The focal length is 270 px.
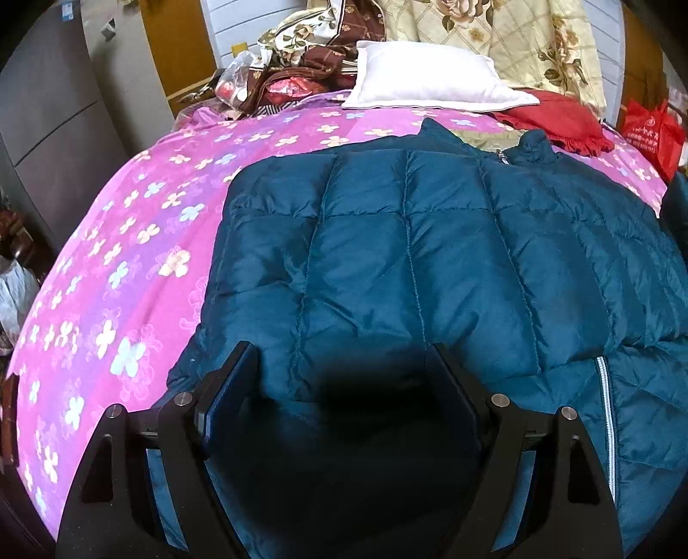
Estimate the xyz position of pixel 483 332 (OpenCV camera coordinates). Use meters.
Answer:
(0.067, 0.024, 0.109)

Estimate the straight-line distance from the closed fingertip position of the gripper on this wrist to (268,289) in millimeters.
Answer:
51

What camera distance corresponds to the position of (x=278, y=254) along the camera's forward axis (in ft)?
0.51

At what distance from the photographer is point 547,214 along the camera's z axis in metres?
0.14

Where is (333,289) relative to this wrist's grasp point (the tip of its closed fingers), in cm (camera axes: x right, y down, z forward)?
(-0.4, -3.0, 1.0)

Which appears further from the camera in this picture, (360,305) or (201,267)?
(201,267)

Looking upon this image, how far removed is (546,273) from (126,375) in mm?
302

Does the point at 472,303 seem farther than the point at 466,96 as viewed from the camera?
No

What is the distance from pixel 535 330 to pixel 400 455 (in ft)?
0.28

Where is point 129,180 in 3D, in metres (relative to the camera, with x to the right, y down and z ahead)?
(-0.447, -0.213, 0.395)

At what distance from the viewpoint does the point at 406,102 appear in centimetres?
44.0

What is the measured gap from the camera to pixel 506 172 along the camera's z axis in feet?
0.53

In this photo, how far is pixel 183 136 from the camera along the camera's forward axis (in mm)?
533

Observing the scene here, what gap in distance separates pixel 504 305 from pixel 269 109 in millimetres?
772

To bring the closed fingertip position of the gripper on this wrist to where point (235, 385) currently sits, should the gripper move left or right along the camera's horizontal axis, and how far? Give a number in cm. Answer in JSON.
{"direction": "left", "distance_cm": 3.9}

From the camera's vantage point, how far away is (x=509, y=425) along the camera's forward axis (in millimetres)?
56

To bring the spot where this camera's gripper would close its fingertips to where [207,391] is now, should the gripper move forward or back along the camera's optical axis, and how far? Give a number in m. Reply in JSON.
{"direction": "back", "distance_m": 0.056}

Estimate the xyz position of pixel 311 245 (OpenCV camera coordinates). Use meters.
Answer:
(-0.018, -0.022, 0.159)

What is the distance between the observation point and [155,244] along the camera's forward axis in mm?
256

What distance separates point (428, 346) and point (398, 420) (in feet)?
0.12

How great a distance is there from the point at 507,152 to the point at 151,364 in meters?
0.42

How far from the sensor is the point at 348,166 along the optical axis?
197 millimetres

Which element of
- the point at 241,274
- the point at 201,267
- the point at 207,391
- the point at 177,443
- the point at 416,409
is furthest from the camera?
the point at 201,267

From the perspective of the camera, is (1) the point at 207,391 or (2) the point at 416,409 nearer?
(1) the point at 207,391

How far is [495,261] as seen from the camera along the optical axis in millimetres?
125

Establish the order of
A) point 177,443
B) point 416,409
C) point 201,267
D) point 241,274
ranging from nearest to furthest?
point 177,443
point 416,409
point 241,274
point 201,267
